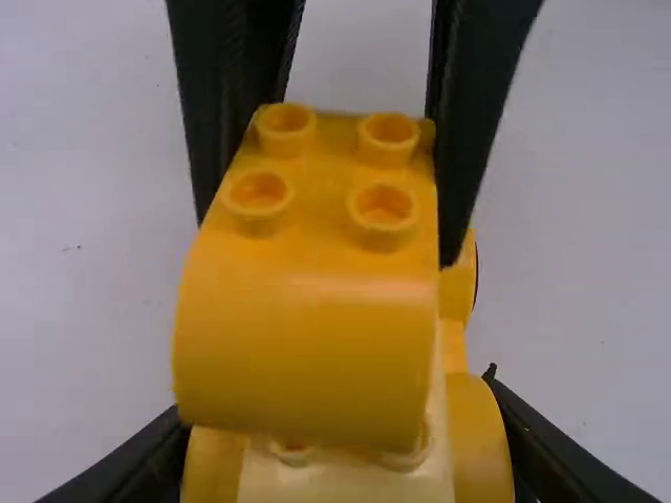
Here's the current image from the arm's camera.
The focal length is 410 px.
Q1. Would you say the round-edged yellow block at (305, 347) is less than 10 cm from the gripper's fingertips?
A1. yep

